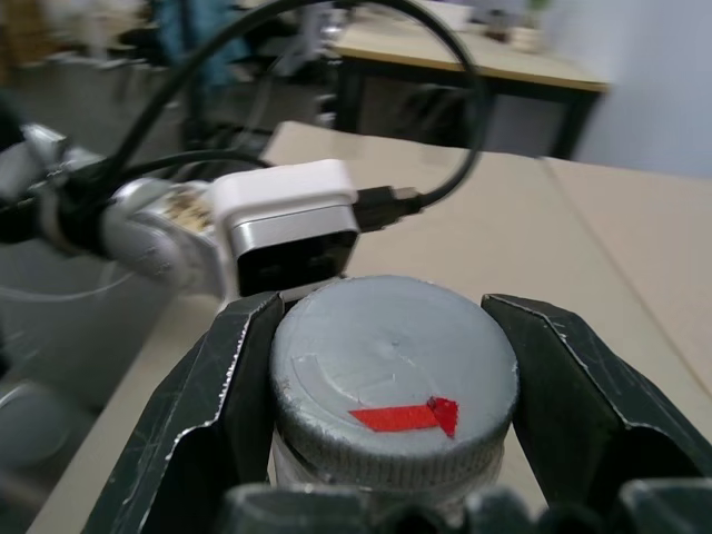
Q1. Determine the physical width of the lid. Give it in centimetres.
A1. I'd say 4 centimeters.

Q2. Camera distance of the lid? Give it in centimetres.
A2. I'd estimate 8 centimeters.

